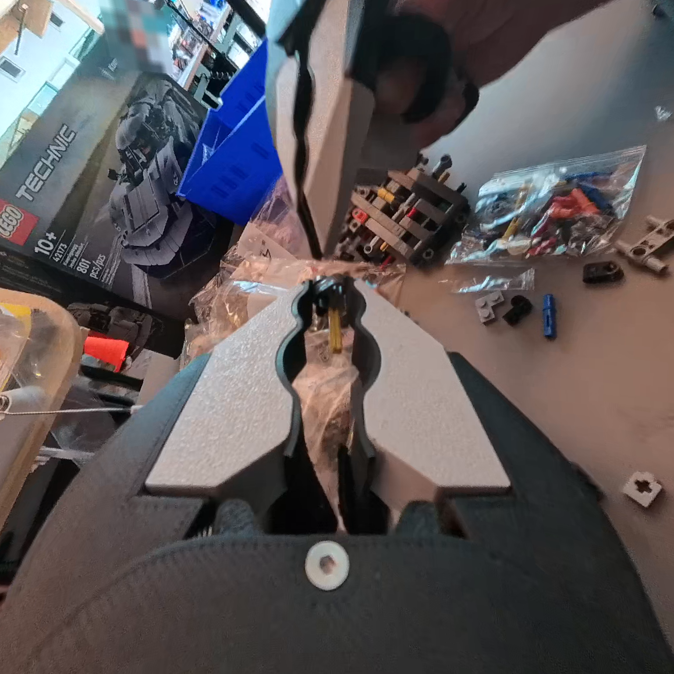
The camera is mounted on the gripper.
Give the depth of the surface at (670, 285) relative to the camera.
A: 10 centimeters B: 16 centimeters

B

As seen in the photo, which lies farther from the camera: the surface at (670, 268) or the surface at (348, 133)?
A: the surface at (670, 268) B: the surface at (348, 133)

A

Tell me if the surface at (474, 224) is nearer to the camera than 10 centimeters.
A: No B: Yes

A

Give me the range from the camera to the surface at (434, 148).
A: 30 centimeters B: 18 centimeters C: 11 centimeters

A

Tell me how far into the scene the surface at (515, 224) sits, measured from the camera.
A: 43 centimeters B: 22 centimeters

B

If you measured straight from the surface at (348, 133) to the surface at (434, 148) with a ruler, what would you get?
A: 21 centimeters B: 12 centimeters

A

